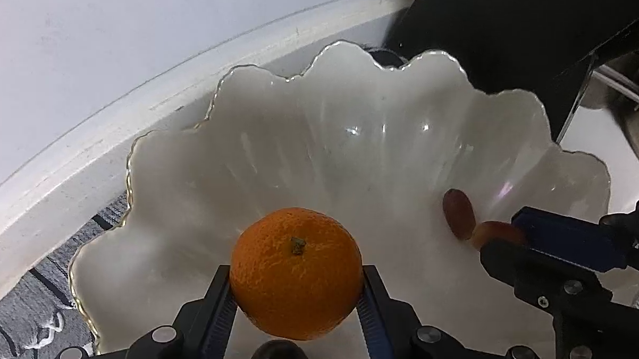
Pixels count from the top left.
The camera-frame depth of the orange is 4 inches.
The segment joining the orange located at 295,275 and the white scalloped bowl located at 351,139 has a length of 4 inches.
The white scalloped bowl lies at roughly 7 inches from the camera.
